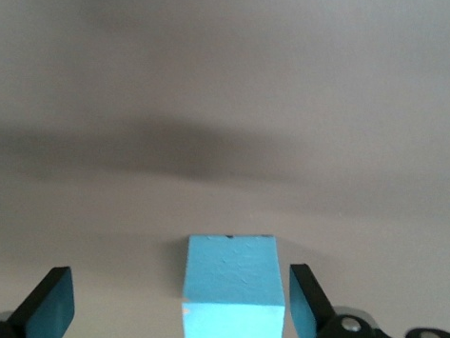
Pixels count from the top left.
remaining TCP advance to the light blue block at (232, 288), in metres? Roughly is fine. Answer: Approximately 0.06 m
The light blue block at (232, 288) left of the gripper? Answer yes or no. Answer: No
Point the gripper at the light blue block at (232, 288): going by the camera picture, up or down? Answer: Down
